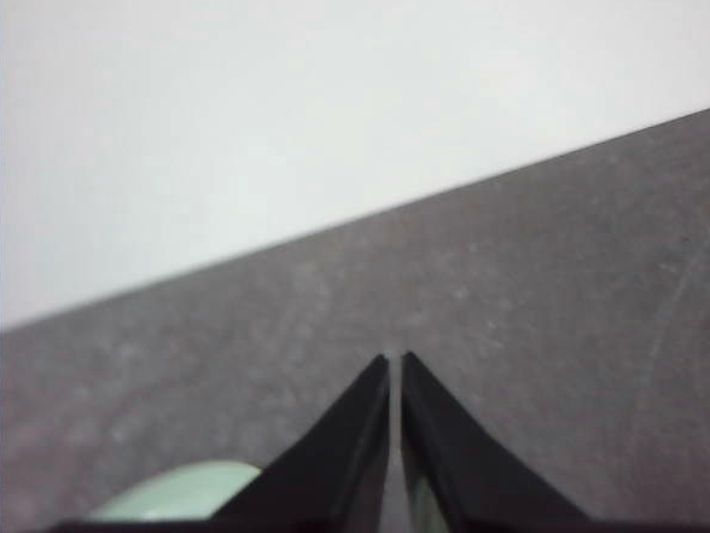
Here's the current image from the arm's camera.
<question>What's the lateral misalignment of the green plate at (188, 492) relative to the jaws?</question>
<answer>13.3 centimeters left to line up with the green plate at (188, 492).</answer>
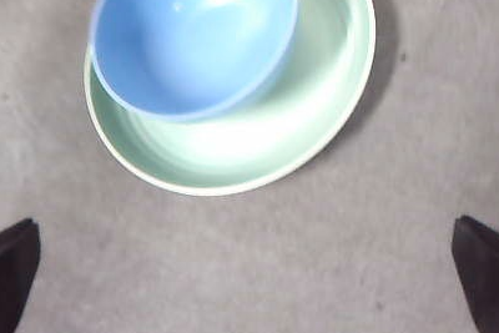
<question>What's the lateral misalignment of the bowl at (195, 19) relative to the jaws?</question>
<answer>3.7 centimeters left to line up with the bowl at (195, 19).</answer>
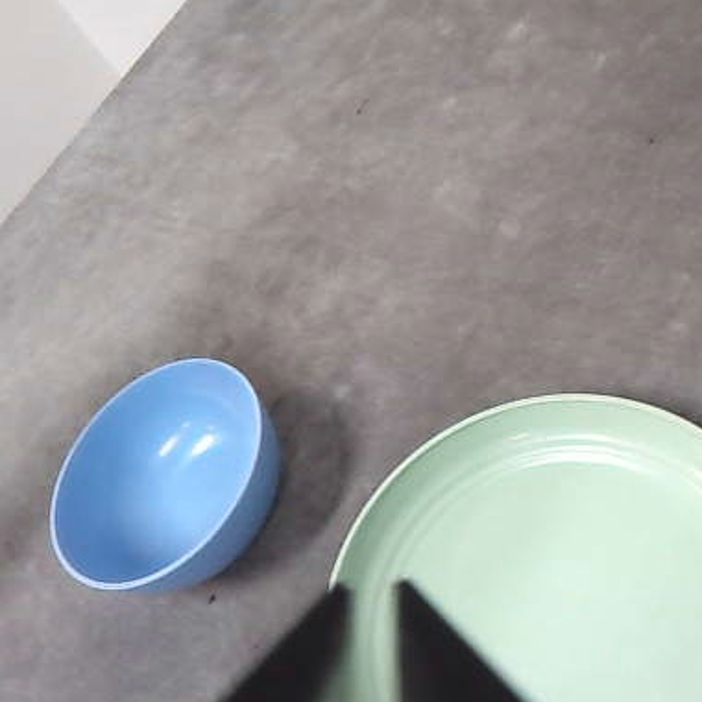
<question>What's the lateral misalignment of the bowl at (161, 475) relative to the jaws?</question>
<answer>12.4 centimeters left to line up with the bowl at (161, 475).</answer>
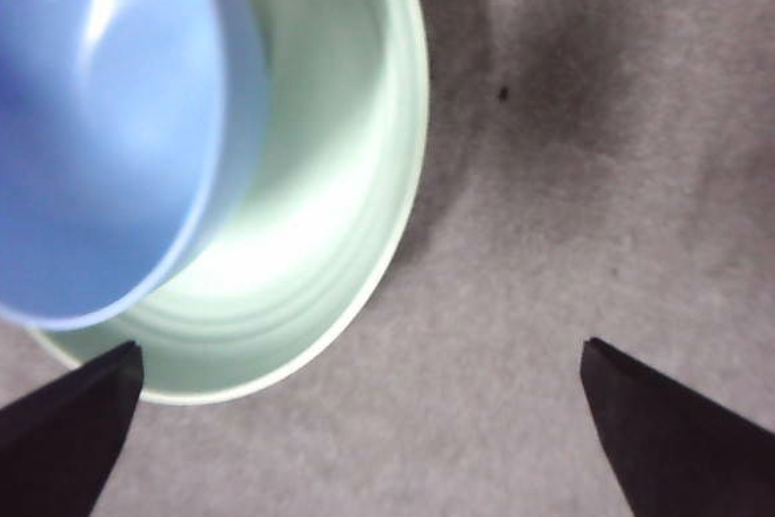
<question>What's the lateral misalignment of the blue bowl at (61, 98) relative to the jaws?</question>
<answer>11.7 centimeters left to line up with the blue bowl at (61, 98).</answer>
